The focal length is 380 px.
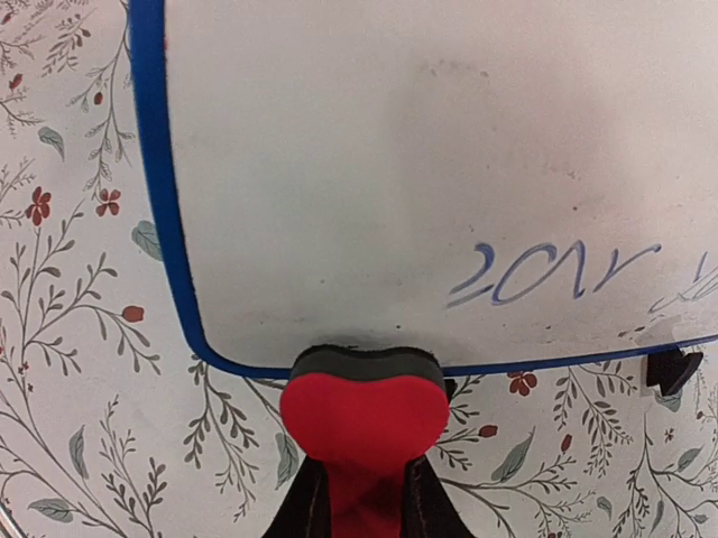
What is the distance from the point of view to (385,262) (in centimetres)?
8.0

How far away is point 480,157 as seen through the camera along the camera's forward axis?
0.066 meters

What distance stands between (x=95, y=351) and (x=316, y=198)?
0.470ft

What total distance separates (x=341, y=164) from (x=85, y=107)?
18.2 cm

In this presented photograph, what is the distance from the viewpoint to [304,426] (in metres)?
0.080

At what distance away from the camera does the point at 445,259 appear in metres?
0.082

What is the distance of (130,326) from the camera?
0.146m

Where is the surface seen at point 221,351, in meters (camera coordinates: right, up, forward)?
(-0.039, -0.023, 0.100)

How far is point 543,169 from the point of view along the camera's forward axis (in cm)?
6.8

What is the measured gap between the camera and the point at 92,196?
151 millimetres

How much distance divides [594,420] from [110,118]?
0.976ft

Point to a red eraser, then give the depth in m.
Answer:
(365, 414), 0.079 m

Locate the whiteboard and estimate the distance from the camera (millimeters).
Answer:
[404, 147], 63 millimeters

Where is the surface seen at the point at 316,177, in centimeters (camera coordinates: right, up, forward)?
(-0.8, 1.6, 6.6)

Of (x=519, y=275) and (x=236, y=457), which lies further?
(x=236, y=457)

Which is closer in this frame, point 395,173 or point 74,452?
point 395,173

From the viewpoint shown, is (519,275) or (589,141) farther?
(519,275)

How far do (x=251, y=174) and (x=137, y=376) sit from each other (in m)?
0.129

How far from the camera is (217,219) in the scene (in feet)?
0.230
